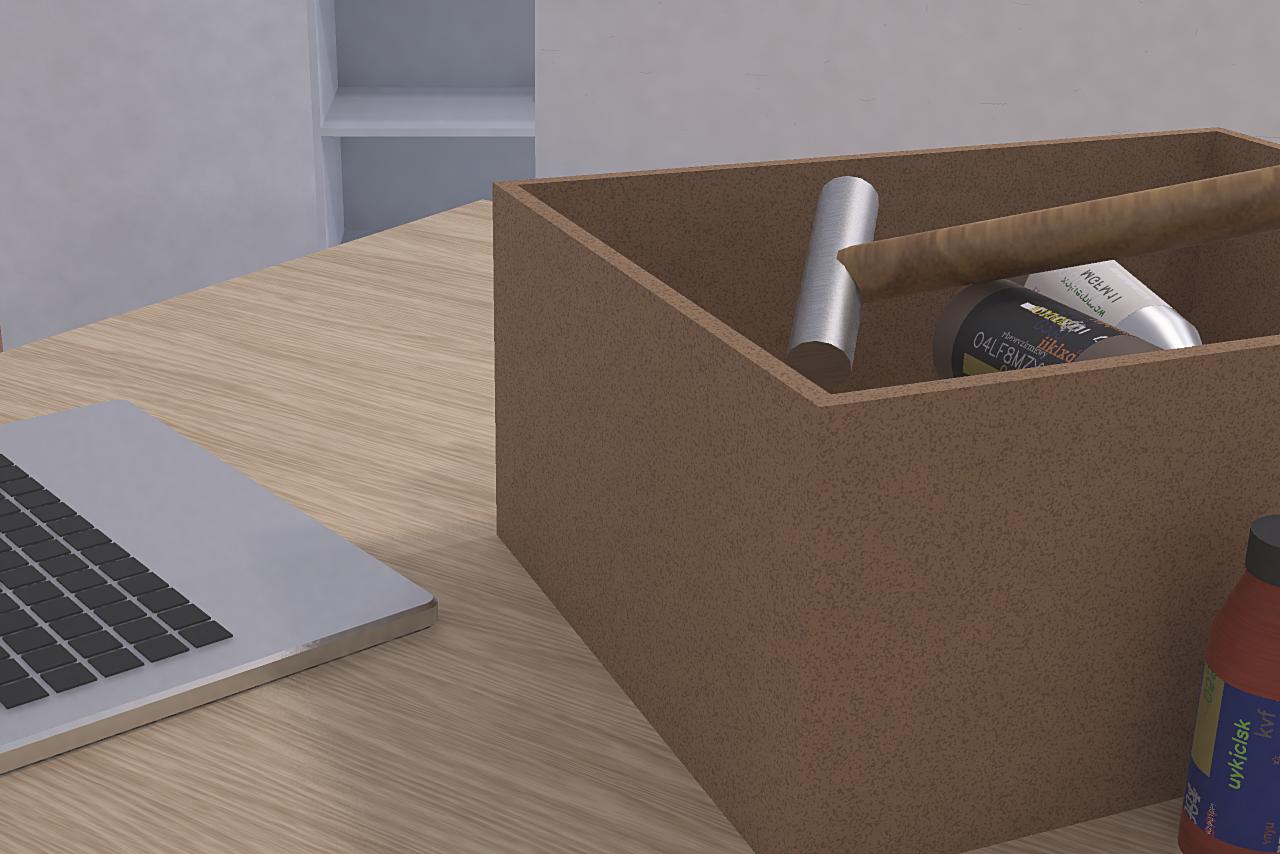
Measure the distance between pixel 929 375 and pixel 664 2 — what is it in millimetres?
622

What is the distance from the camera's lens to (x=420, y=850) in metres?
0.582

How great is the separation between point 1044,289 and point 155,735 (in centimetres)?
43.9

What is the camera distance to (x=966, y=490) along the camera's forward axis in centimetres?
53.3

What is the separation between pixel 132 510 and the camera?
0.808 metres

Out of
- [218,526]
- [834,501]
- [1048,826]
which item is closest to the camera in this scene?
[834,501]

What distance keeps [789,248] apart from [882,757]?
324 mm

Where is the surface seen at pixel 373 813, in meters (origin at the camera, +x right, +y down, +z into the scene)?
(-0.093, 0.135, 0.602)

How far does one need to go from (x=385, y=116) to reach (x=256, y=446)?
1.200m

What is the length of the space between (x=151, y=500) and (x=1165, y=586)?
473 millimetres

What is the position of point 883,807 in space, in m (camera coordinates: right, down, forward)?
(0.080, 0.124, 0.565)

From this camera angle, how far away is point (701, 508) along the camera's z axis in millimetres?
590

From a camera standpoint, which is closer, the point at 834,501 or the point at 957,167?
the point at 834,501

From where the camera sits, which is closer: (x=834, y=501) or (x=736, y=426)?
(x=834, y=501)

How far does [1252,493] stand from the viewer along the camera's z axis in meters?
0.582

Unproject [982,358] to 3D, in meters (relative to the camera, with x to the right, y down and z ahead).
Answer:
(0.136, -0.027, 0.688)

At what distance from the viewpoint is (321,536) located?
2.577ft

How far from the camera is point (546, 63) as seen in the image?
4.840ft

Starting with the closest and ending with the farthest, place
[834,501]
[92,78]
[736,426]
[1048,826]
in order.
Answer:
[834,501] → [736,426] → [1048,826] → [92,78]

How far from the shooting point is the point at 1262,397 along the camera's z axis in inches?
22.41

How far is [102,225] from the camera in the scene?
9.839ft

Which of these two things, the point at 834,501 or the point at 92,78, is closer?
the point at 834,501

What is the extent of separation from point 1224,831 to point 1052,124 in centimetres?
78.0
